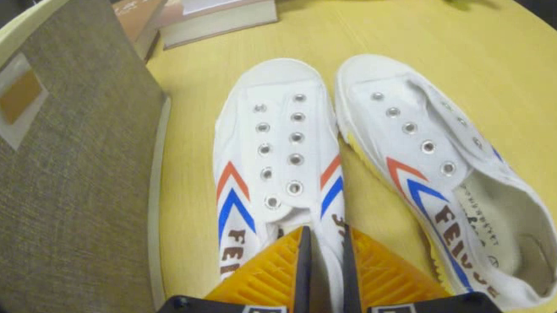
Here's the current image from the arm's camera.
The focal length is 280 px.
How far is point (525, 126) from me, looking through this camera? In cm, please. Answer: 18.6 cm
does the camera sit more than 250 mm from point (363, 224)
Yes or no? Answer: no
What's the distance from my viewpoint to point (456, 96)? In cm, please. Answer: 22.1 cm
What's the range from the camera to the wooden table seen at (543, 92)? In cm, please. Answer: 19.3 cm
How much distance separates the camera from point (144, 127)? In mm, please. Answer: 214 mm
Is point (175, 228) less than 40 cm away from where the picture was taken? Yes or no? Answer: yes
